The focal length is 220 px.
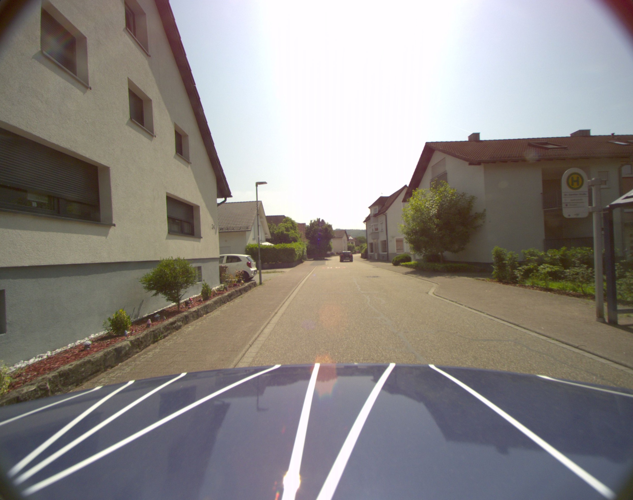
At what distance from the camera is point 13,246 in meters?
3.16

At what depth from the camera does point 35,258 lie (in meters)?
3.38

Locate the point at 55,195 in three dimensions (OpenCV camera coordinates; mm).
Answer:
(-4623, -1000, 3922)

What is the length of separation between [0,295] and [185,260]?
4.38 m

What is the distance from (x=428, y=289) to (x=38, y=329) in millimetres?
10332

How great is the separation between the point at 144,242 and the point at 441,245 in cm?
1464

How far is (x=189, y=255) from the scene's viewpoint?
25.2 ft

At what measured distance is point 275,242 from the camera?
1488 inches

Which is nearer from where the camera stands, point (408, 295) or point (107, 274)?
point (107, 274)

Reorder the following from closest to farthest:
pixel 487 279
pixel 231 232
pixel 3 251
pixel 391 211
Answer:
pixel 3 251, pixel 487 279, pixel 231 232, pixel 391 211

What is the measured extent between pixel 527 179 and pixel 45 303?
19950mm

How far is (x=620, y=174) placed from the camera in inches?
581

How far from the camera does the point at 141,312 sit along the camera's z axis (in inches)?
214

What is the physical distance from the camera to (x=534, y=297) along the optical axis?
21.9ft

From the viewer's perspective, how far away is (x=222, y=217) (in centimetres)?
2598

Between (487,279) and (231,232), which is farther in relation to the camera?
(231,232)

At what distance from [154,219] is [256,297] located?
13.2ft

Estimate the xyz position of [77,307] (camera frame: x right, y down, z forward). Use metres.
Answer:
(-4.30, 0.98, 3.97)

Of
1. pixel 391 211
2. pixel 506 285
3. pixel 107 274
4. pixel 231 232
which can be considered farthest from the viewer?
pixel 391 211

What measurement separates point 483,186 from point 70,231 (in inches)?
682

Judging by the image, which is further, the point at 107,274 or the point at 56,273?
the point at 107,274

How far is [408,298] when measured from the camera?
763cm

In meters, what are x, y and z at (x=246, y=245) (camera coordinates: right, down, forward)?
(-7.76, -0.77, 24.24)
